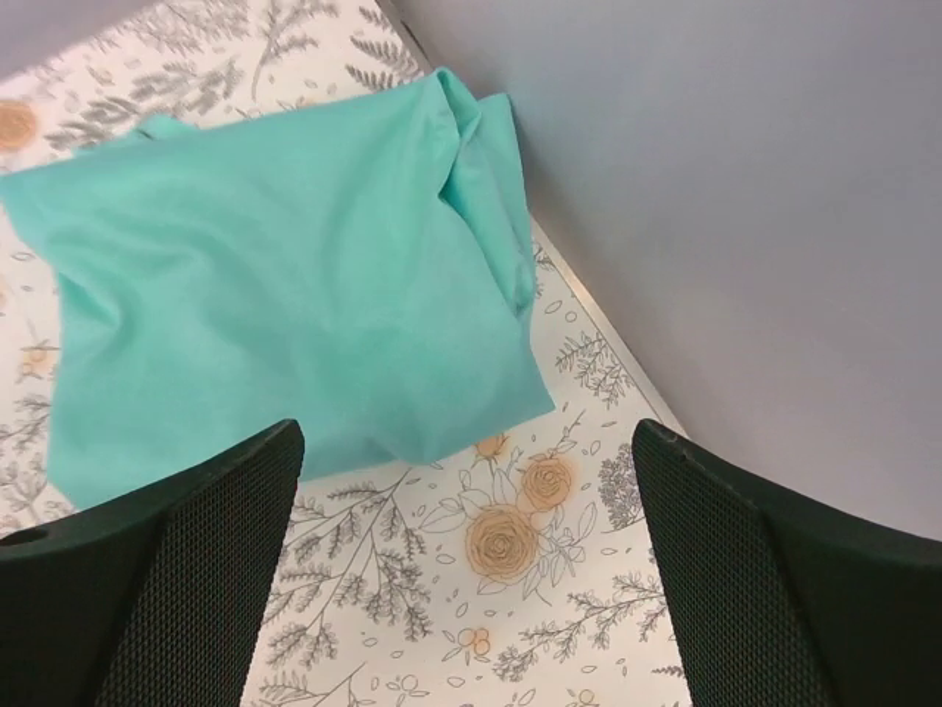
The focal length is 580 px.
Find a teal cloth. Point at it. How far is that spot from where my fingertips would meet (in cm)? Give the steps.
Where the fingertips would meet: pixel (466, 434), depth ≈ 14.9 cm
Teal cloth: pixel (318, 265), depth ≈ 28.5 cm
Ahead = object depth − fingertip depth = 28.5 − 14.9 = 13.6 cm
Right of the fingertips ≈ -7.4 cm
Down from the fingertips ≈ -6.6 cm
Total distance = √(ahead² + right² + down²) = √(13.6² + (-7.4)² + (-6.6)²) = 16.8 cm
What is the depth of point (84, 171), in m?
0.274
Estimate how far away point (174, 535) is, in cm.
8.6
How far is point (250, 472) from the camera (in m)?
0.115
